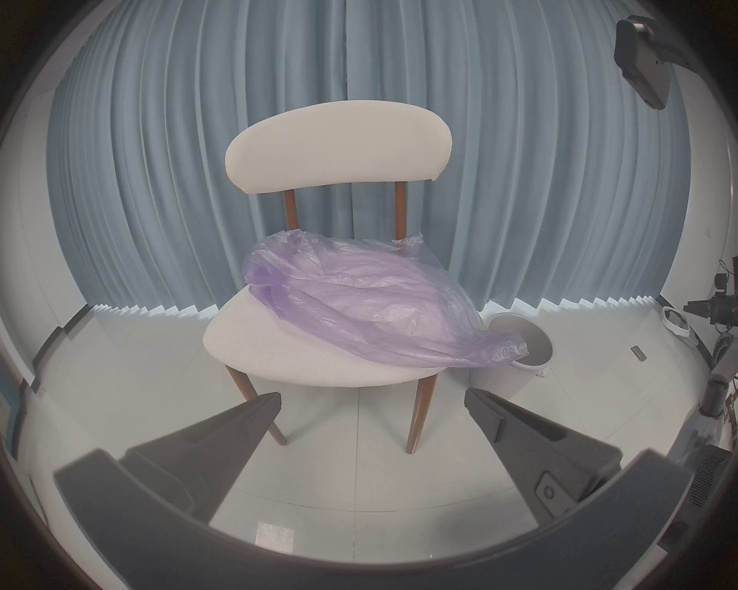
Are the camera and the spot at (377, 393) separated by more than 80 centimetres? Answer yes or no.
no
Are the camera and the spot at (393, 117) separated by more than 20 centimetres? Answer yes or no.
yes
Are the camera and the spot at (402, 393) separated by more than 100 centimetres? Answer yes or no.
no
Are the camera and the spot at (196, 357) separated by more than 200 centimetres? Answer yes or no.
no
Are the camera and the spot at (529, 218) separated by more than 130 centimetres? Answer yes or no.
no
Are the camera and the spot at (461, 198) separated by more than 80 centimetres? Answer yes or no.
no
